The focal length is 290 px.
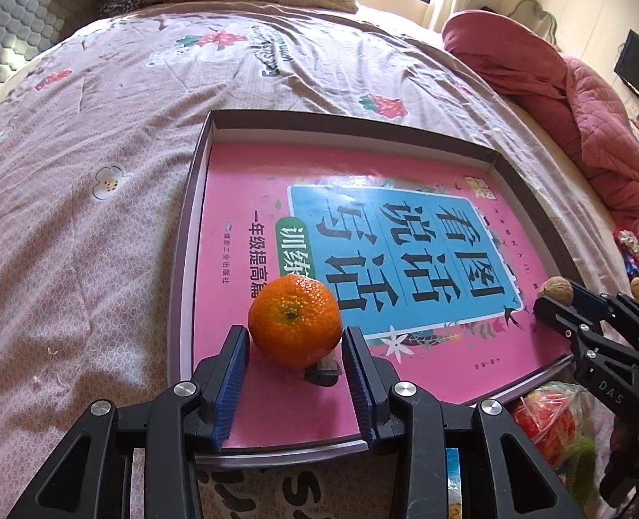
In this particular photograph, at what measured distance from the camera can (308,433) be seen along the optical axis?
116 millimetres

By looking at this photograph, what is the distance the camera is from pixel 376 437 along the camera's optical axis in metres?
0.066

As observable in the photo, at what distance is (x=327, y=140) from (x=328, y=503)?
0.250 meters

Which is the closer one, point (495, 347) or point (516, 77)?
point (495, 347)

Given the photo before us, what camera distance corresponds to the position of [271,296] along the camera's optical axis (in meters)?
0.118

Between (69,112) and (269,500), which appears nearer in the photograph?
(269,500)

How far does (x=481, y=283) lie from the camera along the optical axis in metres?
0.188

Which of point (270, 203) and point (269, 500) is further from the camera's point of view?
point (270, 203)

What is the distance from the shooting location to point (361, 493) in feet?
0.336

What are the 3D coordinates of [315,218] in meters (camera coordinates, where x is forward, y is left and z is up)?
(0.189, 0.002, 0.027)

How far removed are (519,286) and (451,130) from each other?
23.5cm

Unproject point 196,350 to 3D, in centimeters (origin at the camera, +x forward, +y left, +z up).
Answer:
(12.4, 5.7, -4.3)

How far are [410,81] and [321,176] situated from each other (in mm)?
323

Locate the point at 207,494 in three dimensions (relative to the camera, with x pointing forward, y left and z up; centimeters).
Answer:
(8.9, 4.6, -10.3)

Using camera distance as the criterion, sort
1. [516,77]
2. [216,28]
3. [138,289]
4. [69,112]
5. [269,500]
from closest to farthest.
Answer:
[269,500]
[138,289]
[69,112]
[216,28]
[516,77]

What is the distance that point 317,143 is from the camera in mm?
232

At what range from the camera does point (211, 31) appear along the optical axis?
0.369 metres

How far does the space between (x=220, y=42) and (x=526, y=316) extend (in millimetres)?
516

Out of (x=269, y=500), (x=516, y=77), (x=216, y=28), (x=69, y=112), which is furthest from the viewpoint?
(x=516, y=77)

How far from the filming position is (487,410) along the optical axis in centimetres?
6.6

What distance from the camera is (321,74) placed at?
0.329 m

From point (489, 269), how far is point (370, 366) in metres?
0.160

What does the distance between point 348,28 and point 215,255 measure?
2.182 ft
